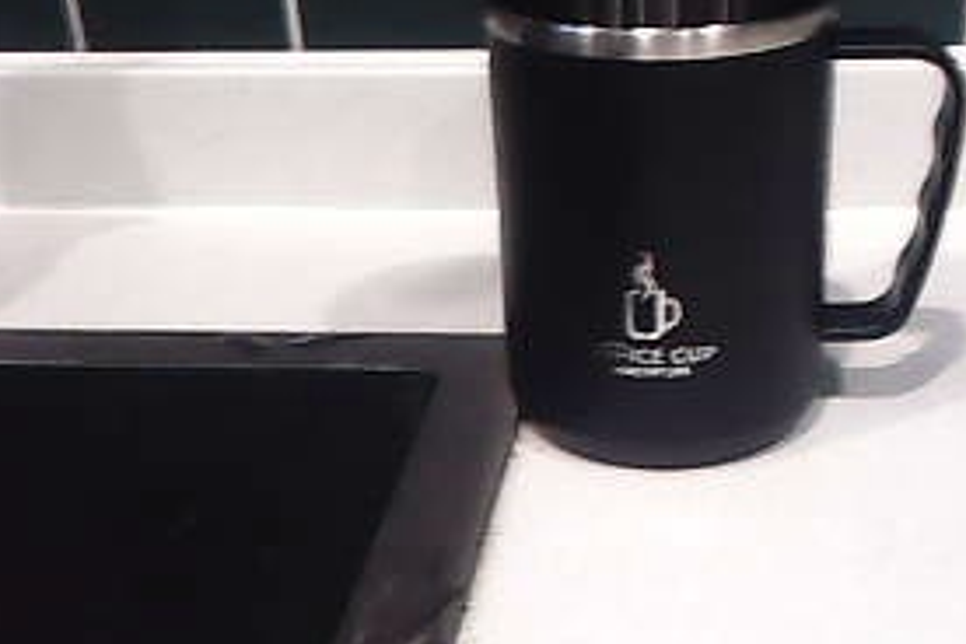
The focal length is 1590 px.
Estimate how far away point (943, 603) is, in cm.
33.9
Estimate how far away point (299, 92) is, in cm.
54.9
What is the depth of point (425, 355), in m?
0.446
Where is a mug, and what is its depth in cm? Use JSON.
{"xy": [663, 75], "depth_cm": 35.6}
